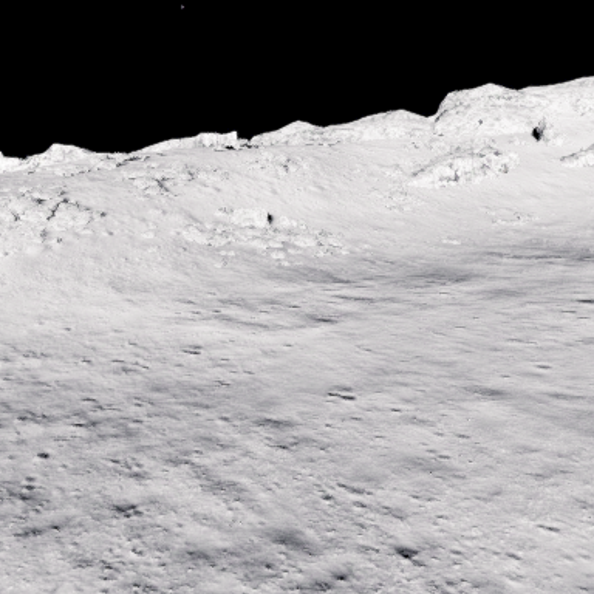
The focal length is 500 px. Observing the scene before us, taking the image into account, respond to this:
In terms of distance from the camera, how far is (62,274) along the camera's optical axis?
2629 centimetres

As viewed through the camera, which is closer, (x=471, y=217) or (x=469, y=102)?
(x=471, y=217)

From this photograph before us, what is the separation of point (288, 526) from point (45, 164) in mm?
49534

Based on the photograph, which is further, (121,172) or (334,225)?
(121,172)

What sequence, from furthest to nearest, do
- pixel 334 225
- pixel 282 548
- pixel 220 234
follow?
pixel 334 225, pixel 220 234, pixel 282 548

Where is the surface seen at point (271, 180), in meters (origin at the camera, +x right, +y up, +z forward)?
(-2.33, 9.79, 43.47)

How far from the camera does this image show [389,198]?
43.0m

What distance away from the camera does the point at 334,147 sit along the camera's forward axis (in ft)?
179

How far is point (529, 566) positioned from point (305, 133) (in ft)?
184

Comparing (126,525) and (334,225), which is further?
(334,225)

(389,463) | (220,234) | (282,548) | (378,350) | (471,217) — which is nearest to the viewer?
(282,548)

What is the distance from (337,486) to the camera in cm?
1067

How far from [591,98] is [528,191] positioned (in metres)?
26.2

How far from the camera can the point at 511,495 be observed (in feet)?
34.2

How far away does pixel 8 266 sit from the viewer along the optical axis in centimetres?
2681

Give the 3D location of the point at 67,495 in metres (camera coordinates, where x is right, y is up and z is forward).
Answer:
(-5.16, -4.47, 10.45)

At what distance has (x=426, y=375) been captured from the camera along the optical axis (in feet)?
52.0

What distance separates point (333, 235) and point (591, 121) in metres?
41.9

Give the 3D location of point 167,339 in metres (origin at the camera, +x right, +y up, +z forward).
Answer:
(-5.27, -1.77, 19.67)

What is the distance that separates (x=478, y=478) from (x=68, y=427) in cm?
1078

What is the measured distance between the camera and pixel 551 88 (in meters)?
69.6

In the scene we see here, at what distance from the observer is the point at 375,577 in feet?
27.2

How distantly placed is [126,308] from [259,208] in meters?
14.4
